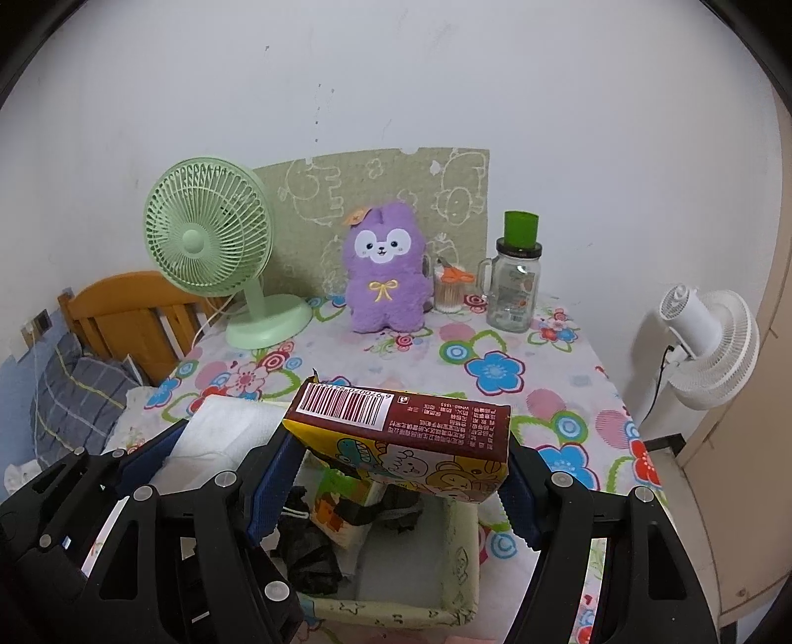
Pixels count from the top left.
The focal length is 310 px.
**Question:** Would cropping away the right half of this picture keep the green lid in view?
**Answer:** No

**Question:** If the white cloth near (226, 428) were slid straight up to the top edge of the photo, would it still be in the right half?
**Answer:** No

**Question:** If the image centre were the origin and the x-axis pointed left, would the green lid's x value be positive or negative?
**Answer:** Negative

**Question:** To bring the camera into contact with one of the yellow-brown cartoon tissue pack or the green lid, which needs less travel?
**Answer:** The yellow-brown cartoon tissue pack

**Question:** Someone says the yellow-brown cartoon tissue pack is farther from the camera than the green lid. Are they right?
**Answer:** No

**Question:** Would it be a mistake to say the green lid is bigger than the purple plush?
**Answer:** Yes

